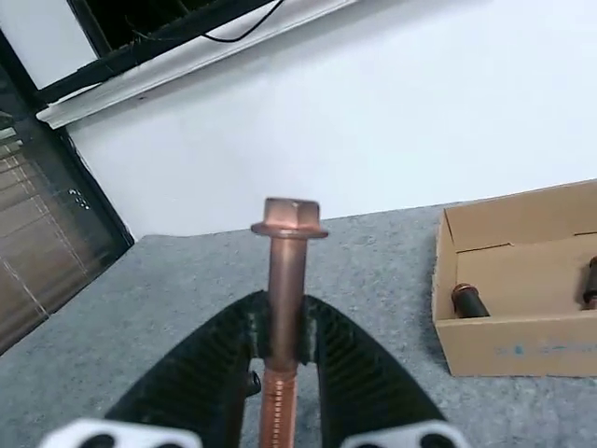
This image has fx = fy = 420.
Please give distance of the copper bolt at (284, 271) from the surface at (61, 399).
It comes to 44.9 centimeters.
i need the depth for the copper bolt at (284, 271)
Somewhere near 11.5 centimeters.
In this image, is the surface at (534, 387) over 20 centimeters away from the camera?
yes
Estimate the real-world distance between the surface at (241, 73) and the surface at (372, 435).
It comes to 49.1 centimeters.
